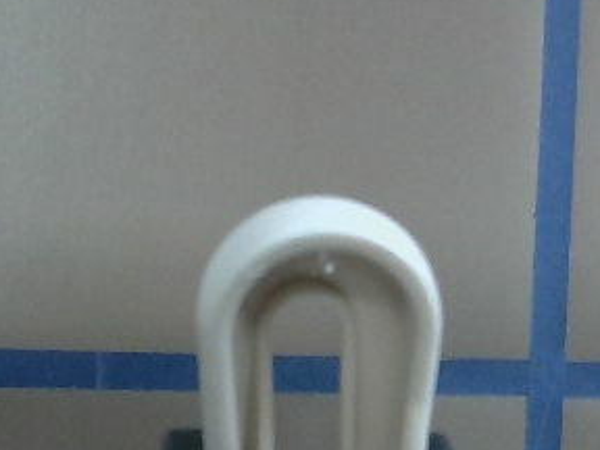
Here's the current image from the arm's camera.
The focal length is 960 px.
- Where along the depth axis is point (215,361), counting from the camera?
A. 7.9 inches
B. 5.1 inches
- B.
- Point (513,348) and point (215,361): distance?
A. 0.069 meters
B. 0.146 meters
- B.
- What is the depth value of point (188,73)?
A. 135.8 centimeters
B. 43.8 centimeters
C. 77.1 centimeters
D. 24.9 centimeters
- D.
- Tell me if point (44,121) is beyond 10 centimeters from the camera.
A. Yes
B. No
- A.
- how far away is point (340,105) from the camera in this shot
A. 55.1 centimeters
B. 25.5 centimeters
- B.
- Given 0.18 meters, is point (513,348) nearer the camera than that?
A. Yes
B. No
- B.
